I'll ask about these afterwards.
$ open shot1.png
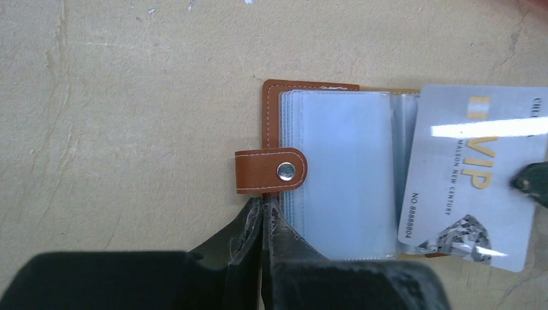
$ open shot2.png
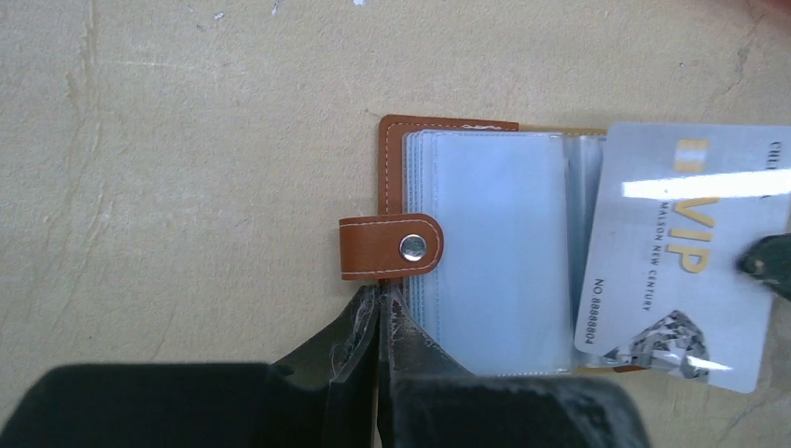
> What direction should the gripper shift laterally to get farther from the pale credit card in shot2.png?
left
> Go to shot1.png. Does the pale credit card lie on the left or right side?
right
